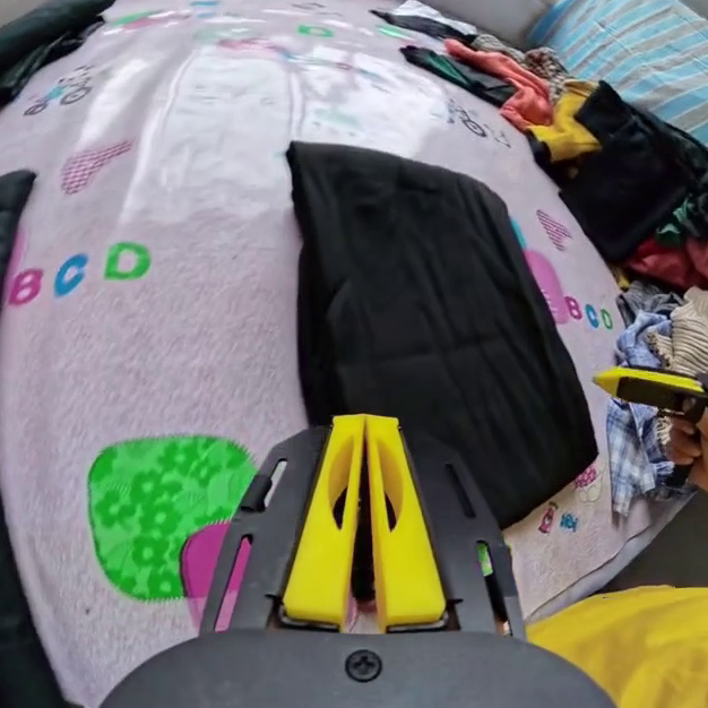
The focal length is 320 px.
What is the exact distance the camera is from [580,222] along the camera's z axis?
0.604m

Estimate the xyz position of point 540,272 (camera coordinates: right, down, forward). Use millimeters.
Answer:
(300, -147, 469)

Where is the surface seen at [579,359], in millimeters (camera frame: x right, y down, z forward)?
(363, -9, 441)

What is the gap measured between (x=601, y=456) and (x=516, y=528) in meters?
0.231

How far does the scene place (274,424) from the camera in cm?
25.5

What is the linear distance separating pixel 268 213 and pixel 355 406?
0.229 m

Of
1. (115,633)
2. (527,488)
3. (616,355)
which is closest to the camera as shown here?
(115,633)

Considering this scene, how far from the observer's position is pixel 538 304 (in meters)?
0.361

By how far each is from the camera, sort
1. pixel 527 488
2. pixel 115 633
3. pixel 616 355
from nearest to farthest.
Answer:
pixel 115 633
pixel 527 488
pixel 616 355

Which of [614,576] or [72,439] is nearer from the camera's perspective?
[72,439]

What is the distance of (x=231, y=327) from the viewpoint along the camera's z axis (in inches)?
10.75

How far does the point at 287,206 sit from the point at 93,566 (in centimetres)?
39.0

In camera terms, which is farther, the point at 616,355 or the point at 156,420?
the point at 616,355

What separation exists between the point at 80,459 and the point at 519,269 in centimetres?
49.5

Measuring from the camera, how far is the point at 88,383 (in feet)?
0.674

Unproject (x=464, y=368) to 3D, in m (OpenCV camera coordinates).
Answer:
(0.114, 0.012, 0.319)

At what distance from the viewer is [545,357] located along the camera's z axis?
34.4cm

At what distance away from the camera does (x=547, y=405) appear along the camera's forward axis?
331 millimetres

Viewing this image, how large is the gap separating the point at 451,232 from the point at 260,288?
23.0 centimetres

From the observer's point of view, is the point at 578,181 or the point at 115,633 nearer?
the point at 115,633

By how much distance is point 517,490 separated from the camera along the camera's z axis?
0.955ft

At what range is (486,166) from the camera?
0.528 m

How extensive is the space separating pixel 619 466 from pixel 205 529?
1.924ft
